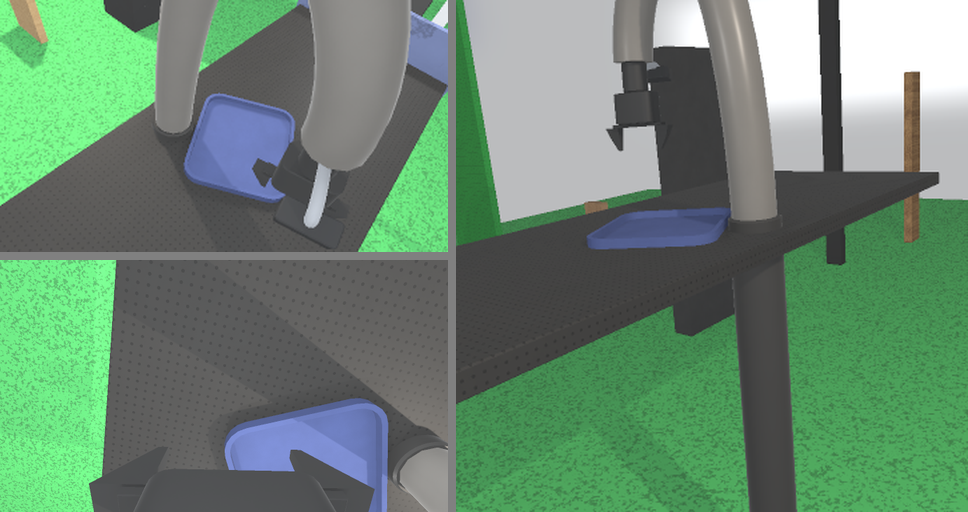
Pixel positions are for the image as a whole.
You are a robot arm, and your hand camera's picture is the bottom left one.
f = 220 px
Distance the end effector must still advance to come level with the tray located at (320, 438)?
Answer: around 13.0 cm
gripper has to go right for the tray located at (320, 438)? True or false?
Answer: true
